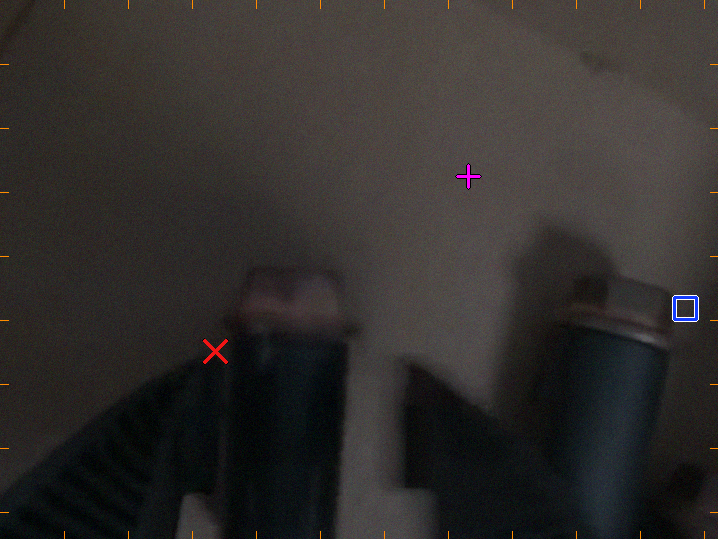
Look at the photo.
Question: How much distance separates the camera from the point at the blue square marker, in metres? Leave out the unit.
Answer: 0.155

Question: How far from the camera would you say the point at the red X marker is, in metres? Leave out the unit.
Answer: 0.142

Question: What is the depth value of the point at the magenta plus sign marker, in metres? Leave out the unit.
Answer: 0.152

